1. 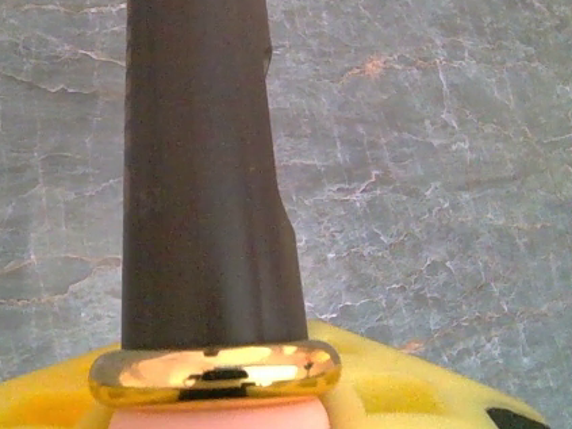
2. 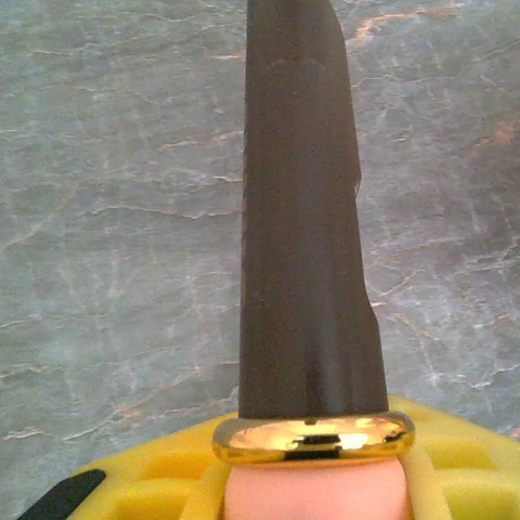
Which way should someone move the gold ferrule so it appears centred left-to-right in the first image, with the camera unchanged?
right
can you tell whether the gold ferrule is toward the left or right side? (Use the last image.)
right
